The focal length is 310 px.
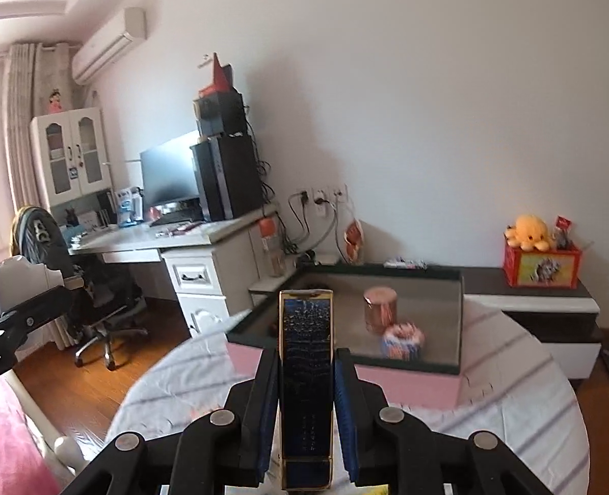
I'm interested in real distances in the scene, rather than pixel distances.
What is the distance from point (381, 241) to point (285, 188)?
1.783ft

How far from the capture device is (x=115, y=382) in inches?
56.80

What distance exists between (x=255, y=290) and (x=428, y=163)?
944mm

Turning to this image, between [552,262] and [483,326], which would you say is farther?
[552,262]

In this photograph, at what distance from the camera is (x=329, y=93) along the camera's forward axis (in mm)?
1328

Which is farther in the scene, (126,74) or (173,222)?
(126,74)

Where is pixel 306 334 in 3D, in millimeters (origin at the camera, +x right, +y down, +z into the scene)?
(1, 31, 108)

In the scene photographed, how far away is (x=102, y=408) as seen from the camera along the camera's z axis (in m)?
1.237

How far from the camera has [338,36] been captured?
1.215m

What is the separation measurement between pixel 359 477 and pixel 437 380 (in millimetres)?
249

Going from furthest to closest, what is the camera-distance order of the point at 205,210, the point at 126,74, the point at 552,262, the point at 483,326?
1. the point at 126,74
2. the point at 205,210
3. the point at 552,262
4. the point at 483,326

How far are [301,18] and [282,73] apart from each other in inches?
12.56

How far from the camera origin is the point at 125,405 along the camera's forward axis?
1.080 feet

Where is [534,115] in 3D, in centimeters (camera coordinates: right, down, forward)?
(96.6, -59.2, 98.5)

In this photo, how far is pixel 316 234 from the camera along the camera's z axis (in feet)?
5.128

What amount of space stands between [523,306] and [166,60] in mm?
2275

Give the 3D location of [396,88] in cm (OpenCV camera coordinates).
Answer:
(39.6, -70.1, 120.6)

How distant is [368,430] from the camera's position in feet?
0.218

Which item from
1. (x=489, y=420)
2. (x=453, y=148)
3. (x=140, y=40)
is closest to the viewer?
(x=489, y=420)

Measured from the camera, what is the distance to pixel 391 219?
1409mm

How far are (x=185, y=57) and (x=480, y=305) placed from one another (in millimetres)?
1943

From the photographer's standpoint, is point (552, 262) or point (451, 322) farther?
point (552, 262)

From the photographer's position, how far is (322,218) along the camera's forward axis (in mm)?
1530
